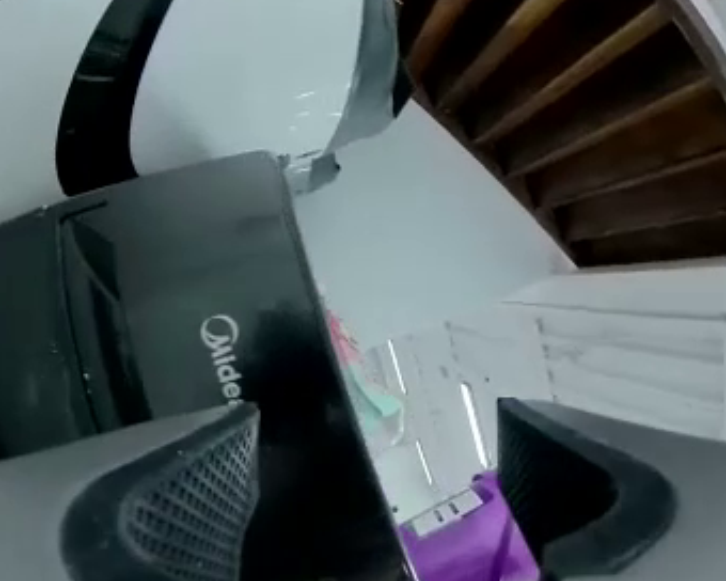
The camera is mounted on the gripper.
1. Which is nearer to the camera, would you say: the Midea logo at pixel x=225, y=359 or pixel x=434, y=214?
The Midea logo at pixel x=225, y=359 is nearer.
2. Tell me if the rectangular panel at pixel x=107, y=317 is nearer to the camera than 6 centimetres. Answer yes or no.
No.
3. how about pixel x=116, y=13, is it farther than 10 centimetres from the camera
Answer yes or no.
Yes.
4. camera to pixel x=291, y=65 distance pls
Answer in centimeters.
It's roughly 31.5 centimetres from the lens.
